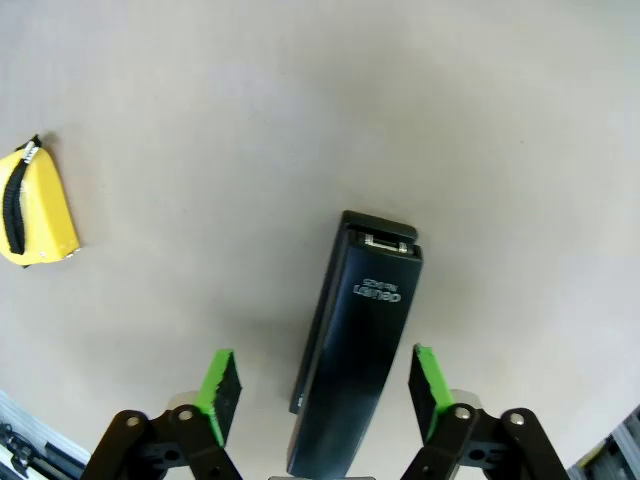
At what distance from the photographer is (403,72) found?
0.410 feet

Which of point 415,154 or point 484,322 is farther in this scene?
point 484,322

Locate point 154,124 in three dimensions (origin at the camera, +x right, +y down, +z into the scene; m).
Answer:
(-0.070, -0.053, 0.137)

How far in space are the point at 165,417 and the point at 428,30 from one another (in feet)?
0.532

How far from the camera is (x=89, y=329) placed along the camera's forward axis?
0.186 metres

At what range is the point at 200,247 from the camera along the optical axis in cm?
16.0

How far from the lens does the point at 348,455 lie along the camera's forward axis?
139mm

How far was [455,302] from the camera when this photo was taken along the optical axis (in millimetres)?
165

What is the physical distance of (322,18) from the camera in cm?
11.8

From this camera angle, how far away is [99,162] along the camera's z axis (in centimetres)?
14.5

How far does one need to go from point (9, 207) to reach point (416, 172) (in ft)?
0.608

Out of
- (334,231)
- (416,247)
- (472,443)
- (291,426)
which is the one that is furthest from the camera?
(291,426)

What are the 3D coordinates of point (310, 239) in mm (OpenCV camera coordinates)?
(-4, -4, 155)

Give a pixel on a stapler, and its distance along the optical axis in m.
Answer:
(362, 330), 0.125 m

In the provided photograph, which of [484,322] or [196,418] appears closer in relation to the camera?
[196,418]

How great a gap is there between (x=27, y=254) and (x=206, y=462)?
14.5cm

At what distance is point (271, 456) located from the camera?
0.223m
